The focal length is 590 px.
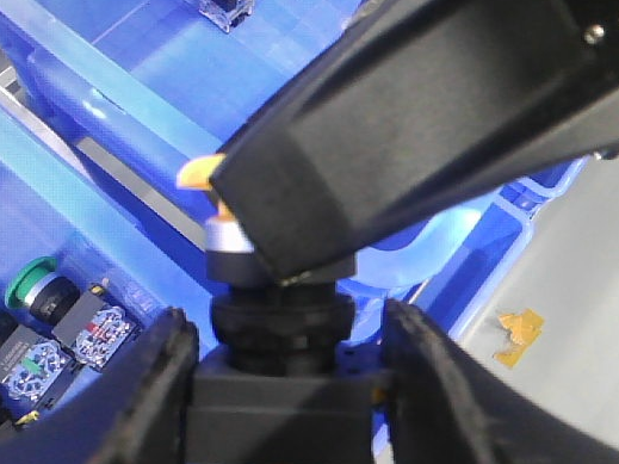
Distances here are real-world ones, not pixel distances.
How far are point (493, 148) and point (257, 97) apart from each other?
1.190ft

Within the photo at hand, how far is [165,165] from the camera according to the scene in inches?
10.17

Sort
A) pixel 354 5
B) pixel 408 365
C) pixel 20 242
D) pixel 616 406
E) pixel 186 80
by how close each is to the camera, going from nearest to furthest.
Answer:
pixel 408 365 < pixel 20 242 < pixel 186 80 < pixel 354 5 < pixel 616 406

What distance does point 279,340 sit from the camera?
115mm

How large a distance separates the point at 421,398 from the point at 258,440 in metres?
0.035

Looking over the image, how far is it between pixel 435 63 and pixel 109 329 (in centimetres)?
28.7

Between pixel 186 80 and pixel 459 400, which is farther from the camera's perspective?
pixel 186 80

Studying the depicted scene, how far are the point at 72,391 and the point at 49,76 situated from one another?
7.40 inches

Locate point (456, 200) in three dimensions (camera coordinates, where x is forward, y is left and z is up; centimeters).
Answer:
(11.0, -2.7, 0.6)

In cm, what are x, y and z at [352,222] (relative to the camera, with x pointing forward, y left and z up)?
(10.9, -0.8, 0.2)

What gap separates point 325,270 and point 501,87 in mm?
47

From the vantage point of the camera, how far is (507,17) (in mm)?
106

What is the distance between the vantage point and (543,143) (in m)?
0.107

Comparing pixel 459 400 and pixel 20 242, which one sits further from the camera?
pixel 20 242

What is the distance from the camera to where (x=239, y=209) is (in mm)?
114

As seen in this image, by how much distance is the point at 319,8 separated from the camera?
0.488 metres

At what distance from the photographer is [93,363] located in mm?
336

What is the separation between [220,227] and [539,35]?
2.71 inches

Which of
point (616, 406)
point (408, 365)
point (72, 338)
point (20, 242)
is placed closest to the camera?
point (408, 365)

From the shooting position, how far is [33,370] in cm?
33.1

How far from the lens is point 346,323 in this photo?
4.80 inches

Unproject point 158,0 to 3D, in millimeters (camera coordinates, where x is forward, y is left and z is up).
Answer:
(461, 120, 184)
